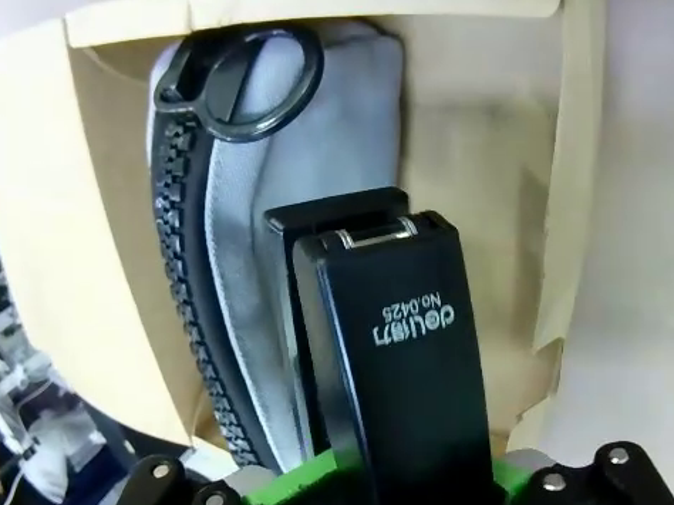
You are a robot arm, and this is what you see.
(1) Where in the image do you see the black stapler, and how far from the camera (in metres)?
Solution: (397, 406), 0.097 m
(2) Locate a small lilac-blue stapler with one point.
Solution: There isn't a small lilac-blue stapler in this view.
